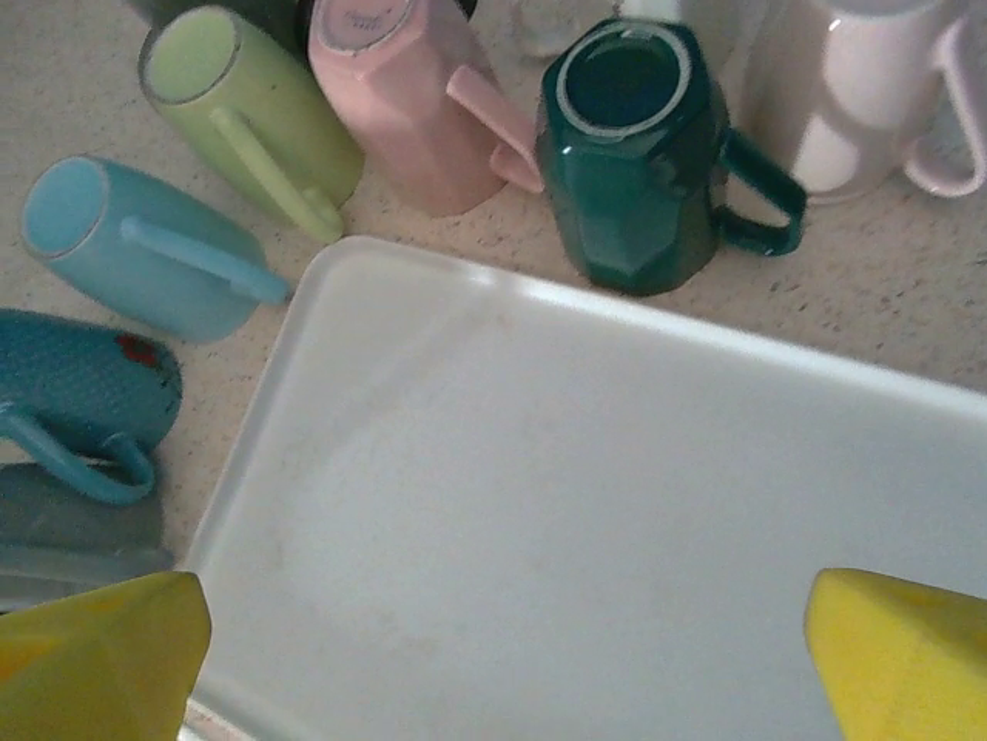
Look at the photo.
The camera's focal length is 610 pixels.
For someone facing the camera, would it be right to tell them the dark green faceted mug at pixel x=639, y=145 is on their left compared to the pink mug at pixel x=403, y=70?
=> yes
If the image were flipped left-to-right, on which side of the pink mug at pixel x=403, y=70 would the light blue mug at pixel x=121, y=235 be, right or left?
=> right
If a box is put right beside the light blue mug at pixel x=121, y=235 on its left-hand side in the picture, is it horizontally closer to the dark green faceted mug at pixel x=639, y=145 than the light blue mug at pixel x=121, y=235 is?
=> no
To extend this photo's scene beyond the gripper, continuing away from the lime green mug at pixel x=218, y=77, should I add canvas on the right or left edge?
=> right
